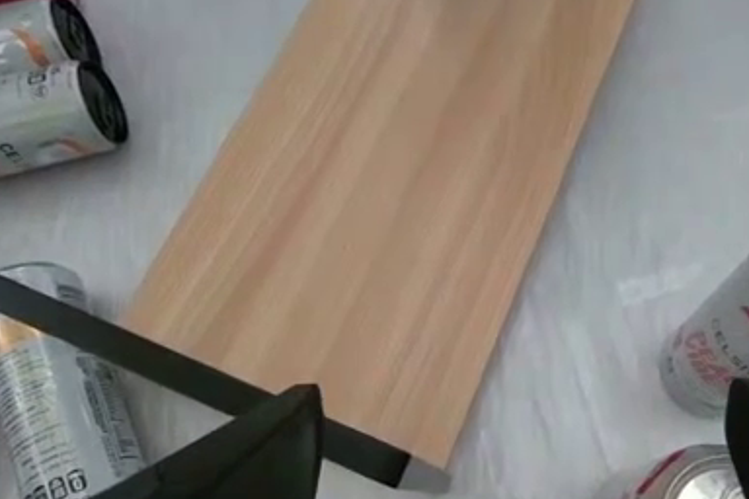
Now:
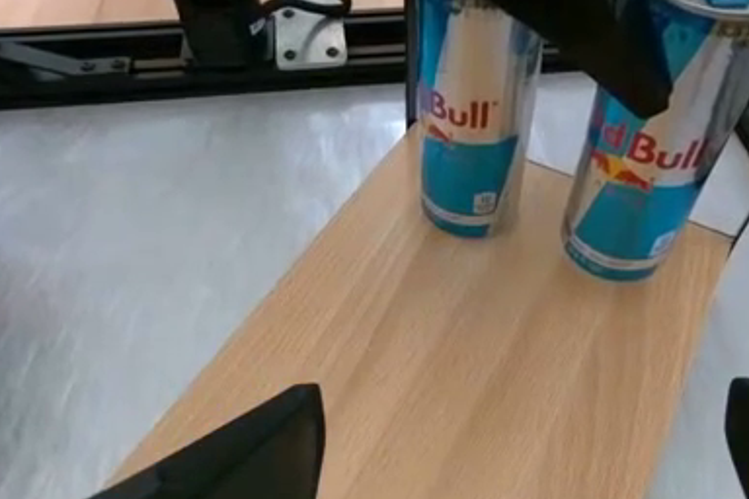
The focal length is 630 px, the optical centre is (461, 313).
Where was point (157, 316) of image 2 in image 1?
[230, 36]
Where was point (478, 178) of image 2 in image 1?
out of view
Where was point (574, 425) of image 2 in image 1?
[545, 57]
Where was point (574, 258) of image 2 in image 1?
out of view
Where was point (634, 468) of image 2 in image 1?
[588, 80]
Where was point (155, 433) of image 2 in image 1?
[259, 91]
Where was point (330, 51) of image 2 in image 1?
out of view
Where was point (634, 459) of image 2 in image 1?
[588, 74]
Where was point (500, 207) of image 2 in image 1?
out of view
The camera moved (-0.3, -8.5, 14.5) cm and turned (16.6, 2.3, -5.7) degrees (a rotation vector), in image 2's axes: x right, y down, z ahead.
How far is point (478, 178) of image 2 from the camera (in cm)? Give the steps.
Match in image 1: out of view, so can't triangulate
Estimated depth ≈ 29.7 cm
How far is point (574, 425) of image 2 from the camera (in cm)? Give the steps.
Match in image 1: (545, 57)
Lens distortion: small
Without the rotation = (545, 57) rotated by (-16.6, -2.3, 5.7) degrees = (529, 260)
Shift in y = 260 − 425 = -165 px
Pixels from centre = 260 − 313 = -53 px
Depth = (focal length × move down − pixels from centre × move ahead) / shift = (630 × (-8.5) − (-53) × 14.5) / (-165) = (-5355 − (-768.5)) / (-165) = -4586.5 / (-165) = 27.8 cm
